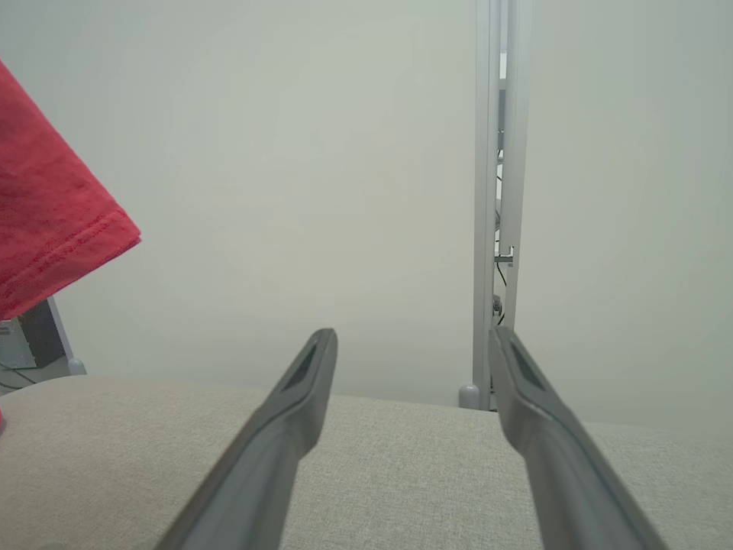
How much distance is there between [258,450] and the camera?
2.66 inches

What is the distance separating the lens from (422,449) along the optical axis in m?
0.33

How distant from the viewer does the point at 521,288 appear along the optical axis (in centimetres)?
61.2

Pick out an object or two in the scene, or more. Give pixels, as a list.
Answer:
- red sleeve (3,205)

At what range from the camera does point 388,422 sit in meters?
0.39

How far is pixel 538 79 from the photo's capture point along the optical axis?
538mm

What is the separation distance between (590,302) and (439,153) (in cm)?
34.4

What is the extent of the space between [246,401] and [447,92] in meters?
0.52

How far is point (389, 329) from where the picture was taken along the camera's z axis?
697 mm

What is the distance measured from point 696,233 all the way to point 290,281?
672mm

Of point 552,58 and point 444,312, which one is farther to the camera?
point 444,312

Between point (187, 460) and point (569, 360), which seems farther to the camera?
point (569, 360)

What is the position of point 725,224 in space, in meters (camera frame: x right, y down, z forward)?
(0.515, -0.075, 0.485)

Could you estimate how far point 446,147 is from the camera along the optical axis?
0.60 metres

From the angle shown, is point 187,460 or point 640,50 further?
point 640,50

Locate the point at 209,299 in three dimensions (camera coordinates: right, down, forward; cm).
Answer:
(-31.9, 5.3, 80.3)

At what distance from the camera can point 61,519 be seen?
0.940ft

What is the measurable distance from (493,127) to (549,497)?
600 millimetres
